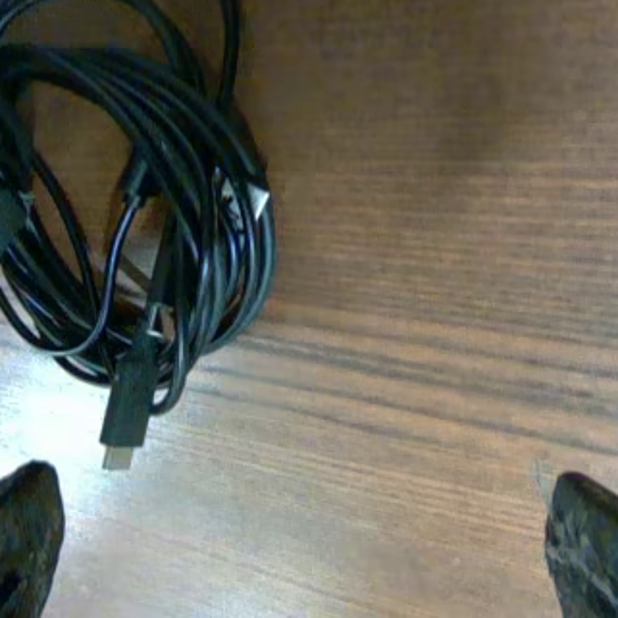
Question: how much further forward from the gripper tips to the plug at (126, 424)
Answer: 70 mm

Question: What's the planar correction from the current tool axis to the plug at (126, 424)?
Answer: 52 mm to the left, then 42 mm down

